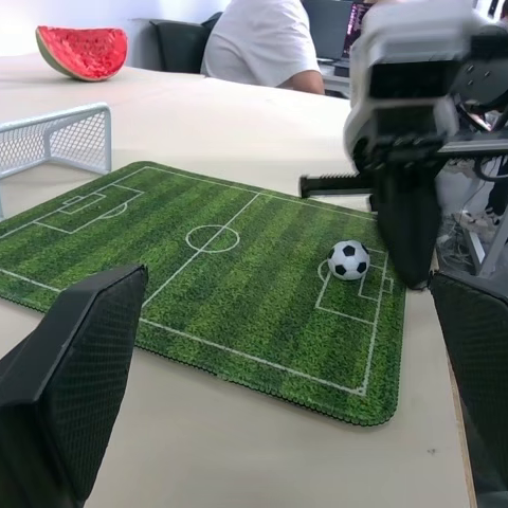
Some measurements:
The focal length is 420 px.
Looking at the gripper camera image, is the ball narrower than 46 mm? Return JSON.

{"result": true}

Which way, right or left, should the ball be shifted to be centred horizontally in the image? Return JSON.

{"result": "left"}

